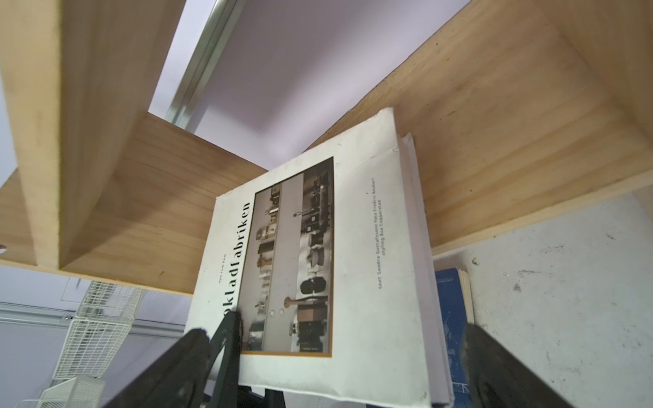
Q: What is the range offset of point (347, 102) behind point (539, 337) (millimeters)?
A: around 163mm
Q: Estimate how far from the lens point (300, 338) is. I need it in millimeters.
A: around 191mm
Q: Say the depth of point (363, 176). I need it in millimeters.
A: around 203mm
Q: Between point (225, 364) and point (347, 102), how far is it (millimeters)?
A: around 389mm
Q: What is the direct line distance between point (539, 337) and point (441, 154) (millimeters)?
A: around 239mm
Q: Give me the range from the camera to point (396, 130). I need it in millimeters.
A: around 199mm
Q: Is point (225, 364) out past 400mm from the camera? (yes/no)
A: no
